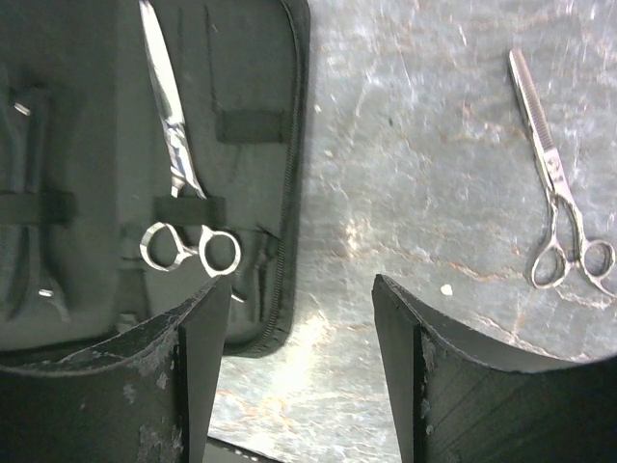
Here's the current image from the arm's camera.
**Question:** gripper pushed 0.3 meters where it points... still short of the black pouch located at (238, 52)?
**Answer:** No

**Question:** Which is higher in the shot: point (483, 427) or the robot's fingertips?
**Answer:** The robot's fingertips

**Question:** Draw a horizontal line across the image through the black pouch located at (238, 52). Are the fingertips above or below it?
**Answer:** Below

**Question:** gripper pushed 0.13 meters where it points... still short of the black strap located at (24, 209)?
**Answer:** No

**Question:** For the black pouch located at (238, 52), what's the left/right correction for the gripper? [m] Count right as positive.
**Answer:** -0.036

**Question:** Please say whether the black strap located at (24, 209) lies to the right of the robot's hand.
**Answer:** No

